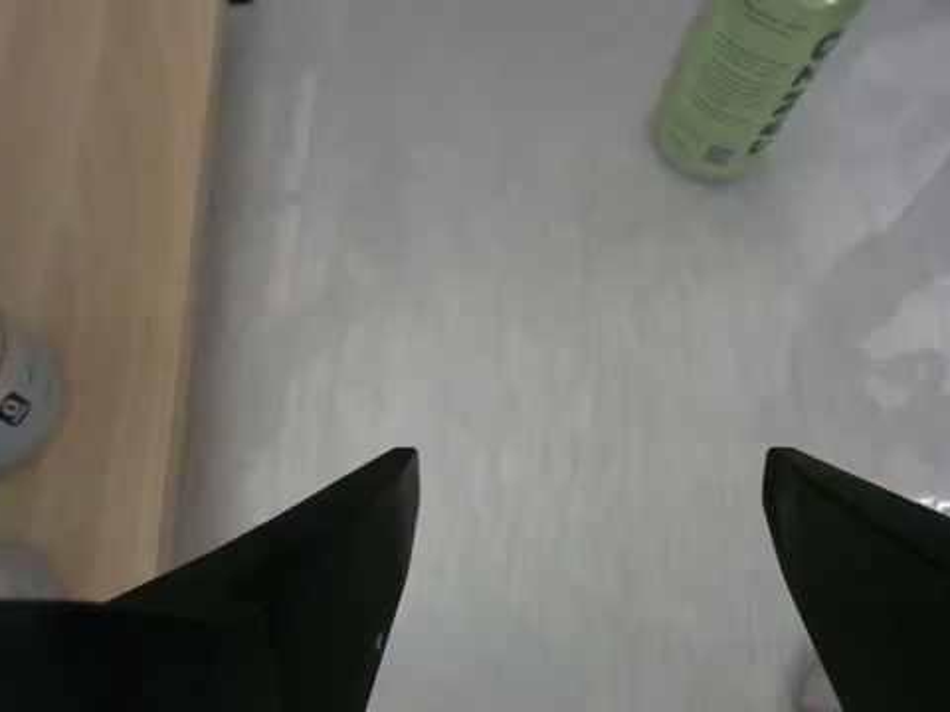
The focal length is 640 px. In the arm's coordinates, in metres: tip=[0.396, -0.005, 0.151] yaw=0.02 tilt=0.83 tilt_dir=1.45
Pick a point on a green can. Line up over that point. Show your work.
Green can: at (757, 48)
Spot straight below the gripper: (494, 595)
Gap right in the picture ≈ 0.098 m
Gap up in the picture ≈ 0.215 m
Picture right, in the arm's axes = (cos(yaw), sin(yaw)) = (cos(0.02), sin(0.02)) = (1.000, 0.020)
Picture up, in the arm's axes = (-sin(yaw), cos(yaw)) = (-0.020, 1.000)
Move = gap right × picture right + gap up × picture up = 0.098 × (1.000, 0.020) + 0.215 × (-0.020, 1.000) = (0.094, 0.217) m
Target = tip + move = (0.396, -0.005) + (0.094, 0.217) = (0.490, 0.212) m
Length of the move = √(0.094² + 0.217²) = 0.236 m
Lined up before the move (within 0.02 m)? 0.236 ≥ 0.02, so no
